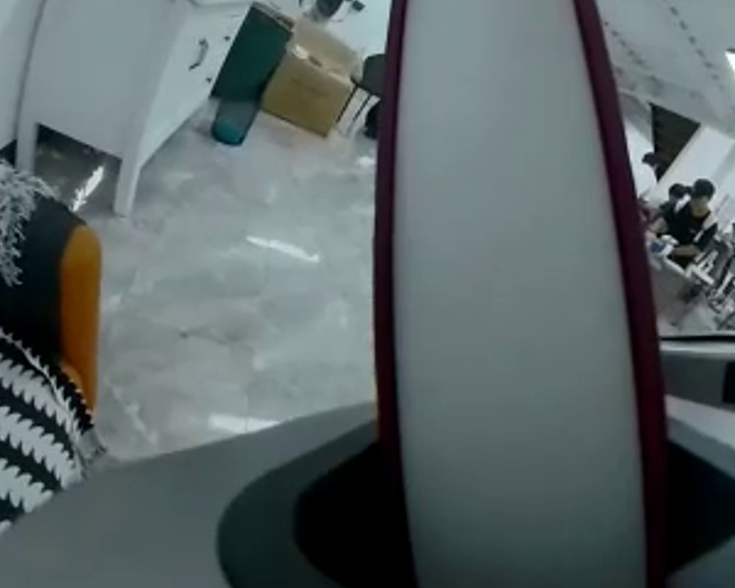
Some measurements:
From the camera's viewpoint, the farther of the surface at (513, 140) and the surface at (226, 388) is the surface at (226, 388).
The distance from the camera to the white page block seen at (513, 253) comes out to 0.069 m.
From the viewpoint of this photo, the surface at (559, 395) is 0.066 m away.
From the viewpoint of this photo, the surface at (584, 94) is 0.063 m away.
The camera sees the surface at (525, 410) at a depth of 0.068 m.
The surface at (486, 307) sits 0.071 m from the camera.
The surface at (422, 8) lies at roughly 0.078 m from the camera.
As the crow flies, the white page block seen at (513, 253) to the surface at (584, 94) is 0.041 m.
